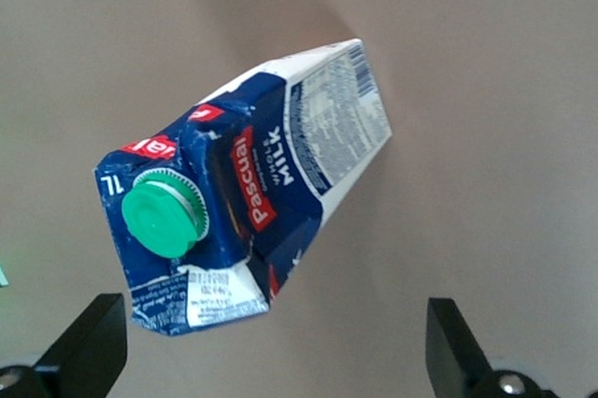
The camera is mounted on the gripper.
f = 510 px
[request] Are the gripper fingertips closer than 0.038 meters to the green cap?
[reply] nope
